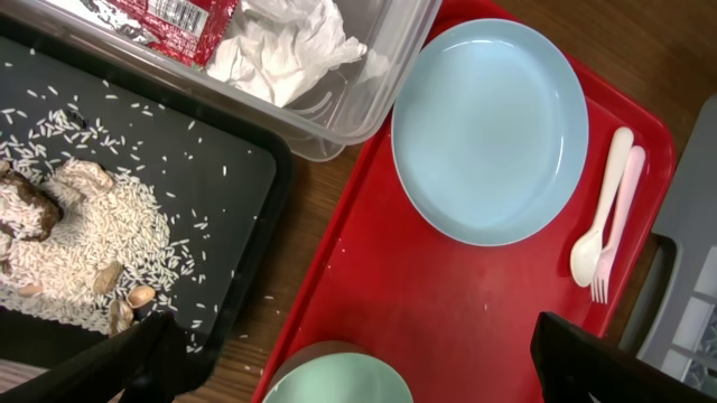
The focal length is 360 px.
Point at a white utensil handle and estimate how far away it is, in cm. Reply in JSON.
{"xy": [623, 138], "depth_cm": 34.5}
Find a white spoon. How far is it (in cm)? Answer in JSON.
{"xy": [586, 251], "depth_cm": 34.5}
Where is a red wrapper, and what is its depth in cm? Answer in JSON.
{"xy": [187, 22], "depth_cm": 22.3}
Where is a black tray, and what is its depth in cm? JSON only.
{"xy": [242, 147], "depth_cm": 26.9}
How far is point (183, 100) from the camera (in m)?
0.24
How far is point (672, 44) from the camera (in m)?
0.36
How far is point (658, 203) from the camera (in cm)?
35.8
